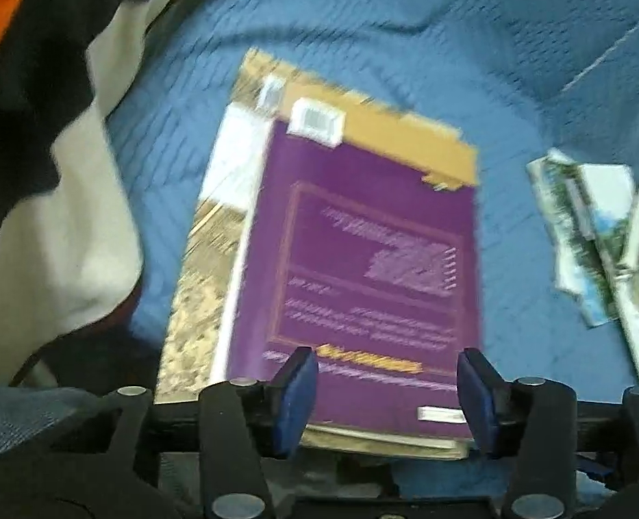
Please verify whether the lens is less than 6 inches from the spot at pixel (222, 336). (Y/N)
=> N
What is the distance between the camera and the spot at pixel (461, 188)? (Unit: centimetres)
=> 36.1 centimetres
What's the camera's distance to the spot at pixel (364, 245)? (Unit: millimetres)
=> 306 millimetres
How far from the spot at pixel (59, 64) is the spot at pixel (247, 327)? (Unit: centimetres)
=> 15.4 centimetres
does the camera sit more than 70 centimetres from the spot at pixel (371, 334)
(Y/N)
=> N
